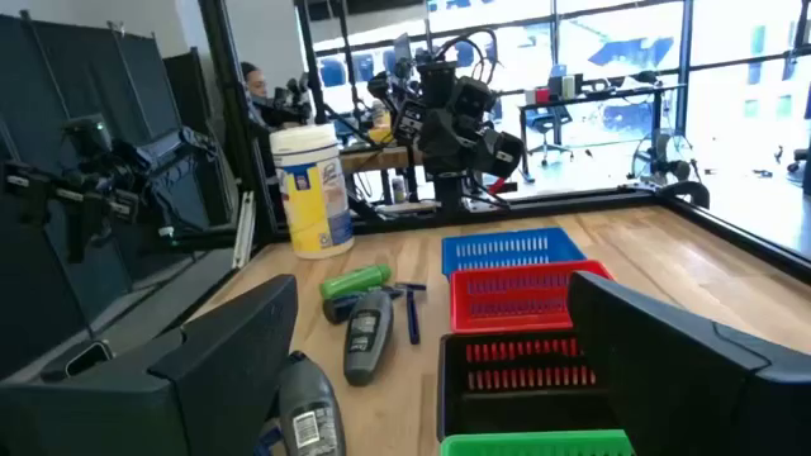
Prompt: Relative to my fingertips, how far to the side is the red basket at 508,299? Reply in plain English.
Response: 10.0 centimetres to the right, more or less.

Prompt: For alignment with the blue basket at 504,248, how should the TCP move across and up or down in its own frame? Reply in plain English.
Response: Shift 11.8 centimetres to the right and 15.8 centimetres down.

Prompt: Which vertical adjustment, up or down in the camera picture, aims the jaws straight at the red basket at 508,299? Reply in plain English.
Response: Nudge it down.

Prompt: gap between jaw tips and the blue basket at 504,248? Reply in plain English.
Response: roughly 44.5 centimetres

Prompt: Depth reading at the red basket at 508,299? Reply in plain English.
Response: 44.3 centimetres or so.

